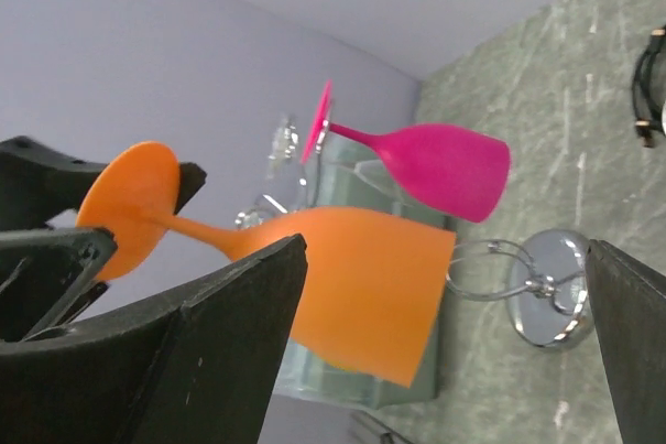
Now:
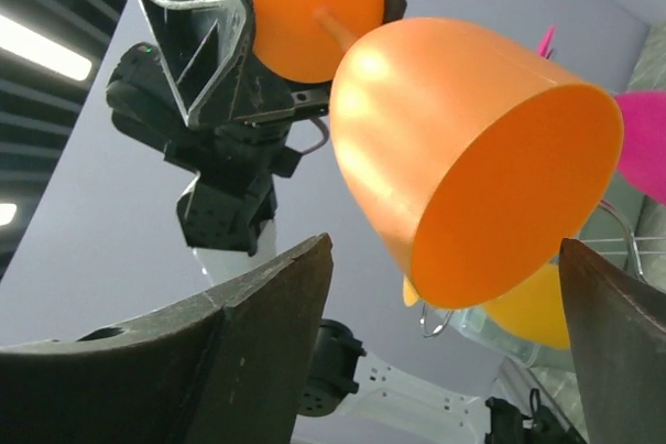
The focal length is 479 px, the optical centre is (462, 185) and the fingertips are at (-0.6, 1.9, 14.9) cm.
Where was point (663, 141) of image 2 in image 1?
[438, 163]
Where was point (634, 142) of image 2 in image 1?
[416, 168]
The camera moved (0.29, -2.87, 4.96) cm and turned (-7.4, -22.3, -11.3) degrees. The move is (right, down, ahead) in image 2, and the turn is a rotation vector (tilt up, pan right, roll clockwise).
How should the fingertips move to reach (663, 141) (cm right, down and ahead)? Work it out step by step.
Same point in image 1: (438, 163)
Lens distortion: small
With the camera's turn undone = (438, 163) rotated by (7.4, 22.3, 11.3) degrees = (643, 111)
Shift in y = 111 - 141 = -30 px
Pixels from centre = 111 - 185 = -74 px
Depth = (focal length · move down - pixels from centre · move ahead) / shift = (479 · (-2.87) - (-74) · 4.96) / (-30) = (-1374.73 - (-367.04)) / (-30) = -1007.69 / (-30) = 33.6 cm
Right of the camera = (x - centre x) · depth / focal length = (663 - 462) · 33.6 / 479 = 14.1 cm
Down from the camera = (y - centre y) · depth / focal length = (141 - 185) · 33.6 / 479 = -3.1 cm
Offset = (right, down, depth) - fingertips = (14.1, -3.1, 33.6) - (-0.6, 1.9, 14.9) = (14.7, -5.0, 18.7) cm
Is that point where the fingertips would close? no
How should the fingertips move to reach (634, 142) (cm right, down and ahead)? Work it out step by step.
Same point in image 1: (416, 168)
Lens distortion: small
With the camera's turn undone = (416, 168) rotated by (7.4, 22.3, 11.3) degrees = (618, 113)
Shift in y = 113 - 142 = -29 px
Pixels from centre = 113 - 185 = -72 px
Depth = (focal length · move down - pixels from centre · move ahead) / shift = (479 · (-2.87) - (-72) · 4.96) / (-29) = (-1374.73 - (-357.12)) / (-29) = -1017.61 / (-29) = 35.1 cm
Right of the camera = (x - centre x) · depth / focal length = (634 - 462) · 35.1 / 479 = 12.6 cm
Down from the camera = (y - centre y) · depth / focal length = (142 - 185) · 35.1 / 479 = -3.2 cm
Offset = (right, down, depth) - fingertips = (12.6, -3.2, 35.1) - (-0.6, 1.9, 14.9) = (13.2, -5.1, 20.2) cm
Is that point where the fingertips would close? no
